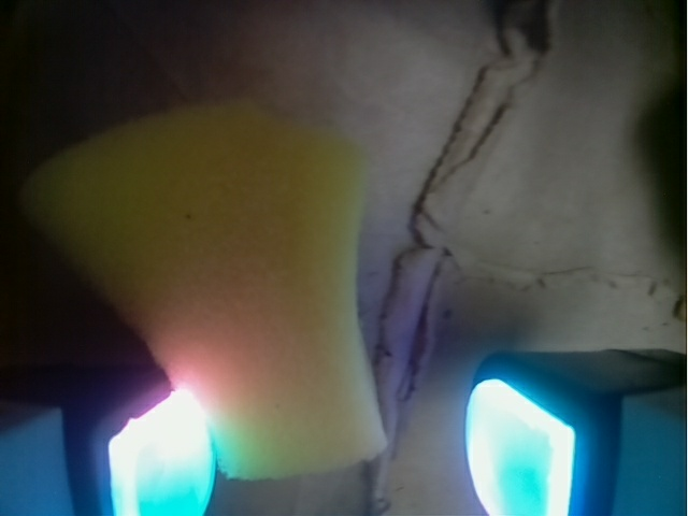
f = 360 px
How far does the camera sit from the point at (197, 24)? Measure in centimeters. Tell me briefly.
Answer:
Roughly 8.8 cm.
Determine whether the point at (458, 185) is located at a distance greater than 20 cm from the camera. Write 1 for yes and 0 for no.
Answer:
0
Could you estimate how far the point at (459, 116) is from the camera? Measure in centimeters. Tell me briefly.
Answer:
Estimated at 9.5 cm.
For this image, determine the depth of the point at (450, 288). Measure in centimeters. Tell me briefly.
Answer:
It's about 9.9 cm away.
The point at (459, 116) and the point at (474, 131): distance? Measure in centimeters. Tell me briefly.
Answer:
Looks like 0.6 cm.
